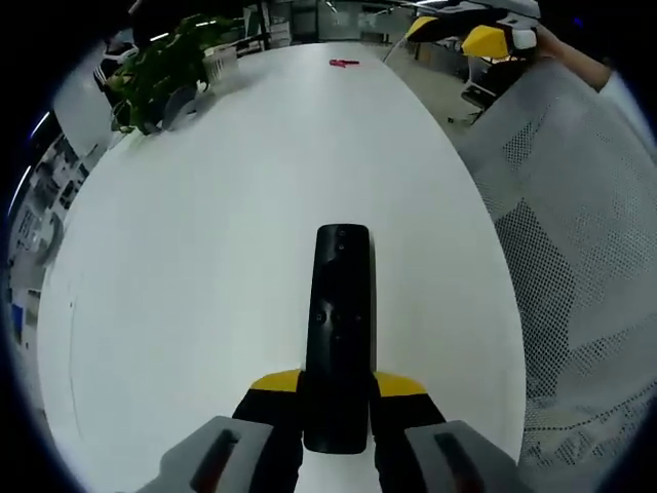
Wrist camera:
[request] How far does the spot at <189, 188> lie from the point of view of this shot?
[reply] About 20.6 centimeters
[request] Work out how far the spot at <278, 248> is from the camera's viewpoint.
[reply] About 16.8 centimeters
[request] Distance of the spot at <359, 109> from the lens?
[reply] About 26.8 centimeters
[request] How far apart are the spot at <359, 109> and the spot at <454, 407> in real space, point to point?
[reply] About 37.3 centimeters
